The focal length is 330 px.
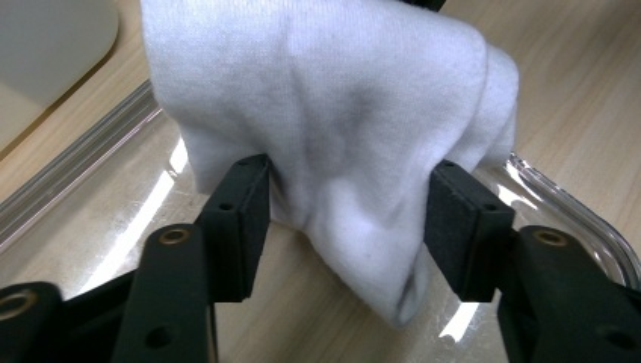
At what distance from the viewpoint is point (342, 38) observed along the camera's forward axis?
78 mm

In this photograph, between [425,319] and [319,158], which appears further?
[425,319]

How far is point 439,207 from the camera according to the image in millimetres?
83

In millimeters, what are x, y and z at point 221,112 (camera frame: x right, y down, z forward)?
(-26, -18, 85)

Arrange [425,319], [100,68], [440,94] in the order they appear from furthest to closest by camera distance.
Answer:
[100,68] → [425,319] → [440,94]

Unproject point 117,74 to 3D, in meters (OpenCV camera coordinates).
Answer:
(-0.091, -0.048, 0.145)

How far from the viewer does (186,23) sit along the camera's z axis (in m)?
0.077

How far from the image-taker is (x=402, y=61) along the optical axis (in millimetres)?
80

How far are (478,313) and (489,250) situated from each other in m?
0.064

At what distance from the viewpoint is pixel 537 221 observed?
0.427 ft

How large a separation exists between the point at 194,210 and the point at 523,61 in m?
0.160

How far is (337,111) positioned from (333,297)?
72 millimetres

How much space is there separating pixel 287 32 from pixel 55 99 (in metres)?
0.118

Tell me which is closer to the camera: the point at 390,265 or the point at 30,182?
the point at 390,265

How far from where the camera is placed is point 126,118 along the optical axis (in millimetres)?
140

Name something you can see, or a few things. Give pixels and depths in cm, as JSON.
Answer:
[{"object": "cloth", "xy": [333, 129], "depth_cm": 8.6}]

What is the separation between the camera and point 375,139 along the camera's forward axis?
0.284ft

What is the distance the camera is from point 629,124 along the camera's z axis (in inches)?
5.62
